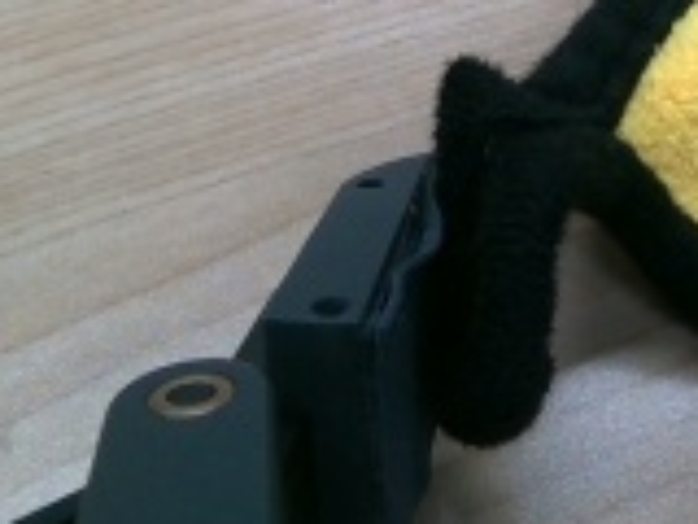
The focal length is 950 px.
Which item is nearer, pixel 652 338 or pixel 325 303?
pixel 325 303

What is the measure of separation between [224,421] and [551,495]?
1.85 inches

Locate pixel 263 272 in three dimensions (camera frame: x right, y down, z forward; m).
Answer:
(-0.009, 0.001, 0.117)

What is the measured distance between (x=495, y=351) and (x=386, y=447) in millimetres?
17

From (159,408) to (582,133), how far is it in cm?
4.9

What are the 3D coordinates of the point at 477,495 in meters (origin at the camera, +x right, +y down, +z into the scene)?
(0.014, 0.025, 0.103)

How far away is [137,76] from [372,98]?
31 millimetres

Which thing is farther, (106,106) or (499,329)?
(106,106)

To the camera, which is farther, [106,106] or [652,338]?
[106,106]

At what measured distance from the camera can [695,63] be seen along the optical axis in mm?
104

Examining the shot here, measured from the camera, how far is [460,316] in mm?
88

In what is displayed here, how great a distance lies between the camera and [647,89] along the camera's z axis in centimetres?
10.4

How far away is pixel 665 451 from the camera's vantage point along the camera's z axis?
0.102 m

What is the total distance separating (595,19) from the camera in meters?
0.119

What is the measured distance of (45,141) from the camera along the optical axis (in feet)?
0.423

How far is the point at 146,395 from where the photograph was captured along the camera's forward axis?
7.2 centimetres

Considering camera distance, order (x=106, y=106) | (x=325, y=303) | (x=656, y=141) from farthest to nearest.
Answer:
1. (x=106, y=106)
2. (x=656, y=141)
3. (x=325, y=303)

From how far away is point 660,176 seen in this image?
0.324 feet

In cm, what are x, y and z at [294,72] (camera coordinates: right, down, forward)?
(-0.7, -2.5, 13.0)

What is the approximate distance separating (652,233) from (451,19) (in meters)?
0.049

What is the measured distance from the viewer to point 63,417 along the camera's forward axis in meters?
0.113

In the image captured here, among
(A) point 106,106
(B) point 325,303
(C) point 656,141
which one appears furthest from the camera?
(A) point 106,106
